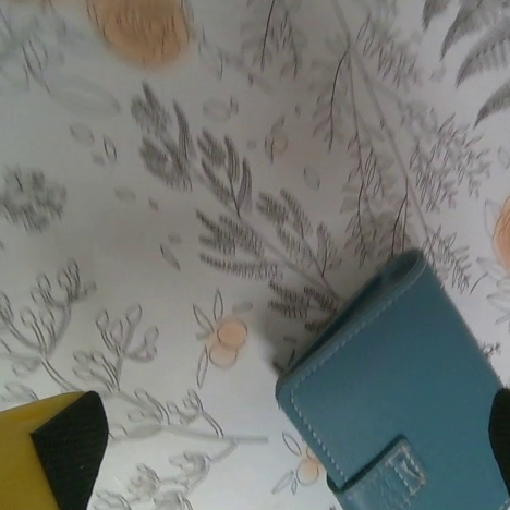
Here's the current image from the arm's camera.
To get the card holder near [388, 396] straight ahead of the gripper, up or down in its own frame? down
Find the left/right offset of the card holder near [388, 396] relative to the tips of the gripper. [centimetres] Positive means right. 3.0
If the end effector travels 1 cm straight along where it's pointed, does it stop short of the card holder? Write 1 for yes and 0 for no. 1
